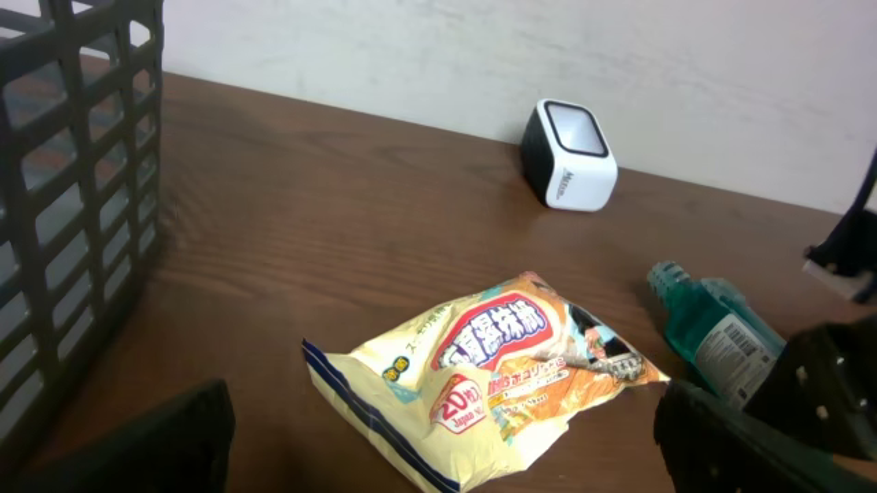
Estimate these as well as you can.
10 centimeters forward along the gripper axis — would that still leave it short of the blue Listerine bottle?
Yes.
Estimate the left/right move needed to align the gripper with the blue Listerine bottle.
21.0 centimeters right.
